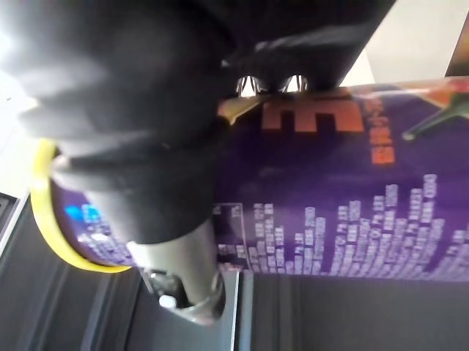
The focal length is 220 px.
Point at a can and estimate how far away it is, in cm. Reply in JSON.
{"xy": [342, 182], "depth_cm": 6.9}
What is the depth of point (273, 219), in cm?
7.4
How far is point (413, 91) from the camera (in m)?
0.075
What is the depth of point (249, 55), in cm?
7.3
